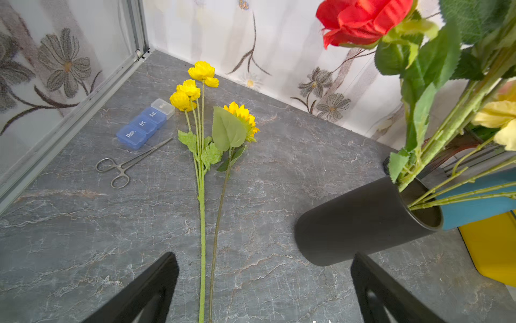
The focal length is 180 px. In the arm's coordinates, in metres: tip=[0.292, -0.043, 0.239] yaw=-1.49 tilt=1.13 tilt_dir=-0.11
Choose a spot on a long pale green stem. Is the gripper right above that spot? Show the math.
Long pale green stem: pixel (228, 171)
Where the gripper would land: (206, 284)
Offset right in the image ≈ 0.009 m
Offset up in the image ≈ 0.171 m
Image right, in the arm's axes = (cos(yaw), sin(yaw)) = (cos(-1.49), sin(-1.49)) = (0.081, -0.997)
Image up, in the arm's axes = (-sin(yaw), cos(yaw)) = (0.997, 0.081)
Move = offset right · image right + offset up · image up = 0.009 · (0.081, -0.997) + 0.171 · (0.997, 0.081) = (0.171, 0.005) m
Goal = tip + move = (0.292, -0.043) + (0.171, 0.005) = (0.463, -0.038) m
Distance to move = √(0.171² + 0.005²) = 0.171 m
Lined up (within 0.02 m)? 0.171 ≥ 0.02, so no
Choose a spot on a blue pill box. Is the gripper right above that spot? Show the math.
Blue pill box: pixel (131, 136)
Where the gripper would land: (206, 284)
Offset right in the image ≈ -0.167 m
Offset up in the image ≈ 0.202 m
Image right, in the arm's axes = (cos(yaw), sin(yaw)) = (cos(-1.49), sin(-1.49)) = (0.081, -0.997)
Image up, in the arm's axes = (-sin(yaw), cos(yaw)) = (0.997, 0.081)
Move = offset right · image right + offset up · image up = -0.167 · (0.081, -0.997) + 0.202 · (0.997, 0.081) = (0.188, 0.183) m
Goal = tip + move = (0.292, -0.043) + (0.188, 0.183) = (0.480, 0.140) m
Distance to move = √(0.188² + 0.183²) = 0.262 m
Lined up (within 0.02 m)? 0.262 ≥ 0.02, so no
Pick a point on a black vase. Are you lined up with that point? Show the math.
Black vase: pixel (366, 221)
Where the gripper would land: (206, 284)
Offset right in the image ≈ 0.162 m
Offset up in the image ≈ 0.058 m
Image right, in the arm's axes = (cos(yaw), sin(yaw)) = (cos(-1.49), sin(-1.49)) = (0.081, -0.997)
Image up, in the arm's axes = (-sin(yaw), cos(yaw)) = (0.997, 0.081)
Move = offset right · image right + offset up · image up = 0.162 · (0.081, -0.997) + 0.058 · (0.997, 0.081) = (0.071, -0.157) m
Goal = tip + move = (0.292, -0.043) + (0.071, -0.157) = (0.363, -0.200) m
Distance to move = √(0.071² + (-0.157)²) = 0.172 m
Lined up (within 0.02 m)? 0.172 ≥ 0.02, so no
